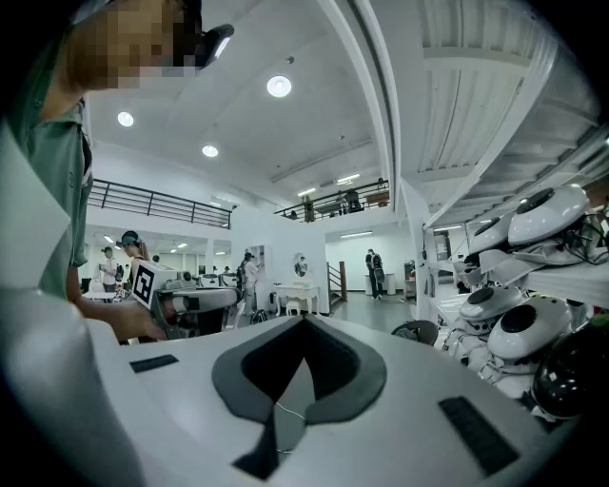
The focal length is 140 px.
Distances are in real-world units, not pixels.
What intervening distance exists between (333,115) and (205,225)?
596.4 centimetres

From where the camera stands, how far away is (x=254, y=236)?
4530mm

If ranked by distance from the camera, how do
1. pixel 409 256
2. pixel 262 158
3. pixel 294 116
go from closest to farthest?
1. pixel 294 116
2. pixel 409 256
3. pixel 262 158

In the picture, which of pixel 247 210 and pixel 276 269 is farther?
pixel 247 210

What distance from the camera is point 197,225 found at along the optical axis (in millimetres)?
4457

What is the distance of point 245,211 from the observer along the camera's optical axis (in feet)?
16.361

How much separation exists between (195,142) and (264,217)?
3.923 m

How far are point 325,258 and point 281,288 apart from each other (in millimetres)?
1276

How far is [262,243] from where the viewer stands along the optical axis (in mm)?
4307

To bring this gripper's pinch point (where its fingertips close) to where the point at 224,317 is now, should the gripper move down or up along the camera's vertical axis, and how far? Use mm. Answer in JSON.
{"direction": "down", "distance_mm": 77}

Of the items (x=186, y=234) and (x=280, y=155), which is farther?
(x=280, y=155)

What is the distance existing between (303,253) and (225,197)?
15.594 ft

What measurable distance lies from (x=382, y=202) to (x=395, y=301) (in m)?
3.055

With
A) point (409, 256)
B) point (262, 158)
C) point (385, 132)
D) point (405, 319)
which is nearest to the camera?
point (385, 132)

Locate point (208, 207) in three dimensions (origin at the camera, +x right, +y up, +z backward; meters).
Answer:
(-3.832, 1.535, -4.988)

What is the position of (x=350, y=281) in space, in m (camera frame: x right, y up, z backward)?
(1.786, -1.373, -5.455)

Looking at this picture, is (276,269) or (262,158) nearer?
(276,269)

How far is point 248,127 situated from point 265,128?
21.93 inches

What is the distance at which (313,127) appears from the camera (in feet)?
14.056

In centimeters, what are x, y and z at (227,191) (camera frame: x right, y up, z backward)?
(-351.2, 248.6, -583.1)

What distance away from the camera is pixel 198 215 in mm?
4587

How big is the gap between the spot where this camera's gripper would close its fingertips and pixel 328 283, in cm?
338.5

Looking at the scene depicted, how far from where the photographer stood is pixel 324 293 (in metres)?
3.206

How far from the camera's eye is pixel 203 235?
4.598 metres

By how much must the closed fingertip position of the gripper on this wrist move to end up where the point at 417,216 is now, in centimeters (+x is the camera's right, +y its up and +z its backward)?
(141.7, 43.3, -142.2)

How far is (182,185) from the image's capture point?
424.0 cm

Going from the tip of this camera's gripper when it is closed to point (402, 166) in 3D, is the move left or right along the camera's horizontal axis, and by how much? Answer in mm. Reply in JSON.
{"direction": "right", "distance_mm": 1208}
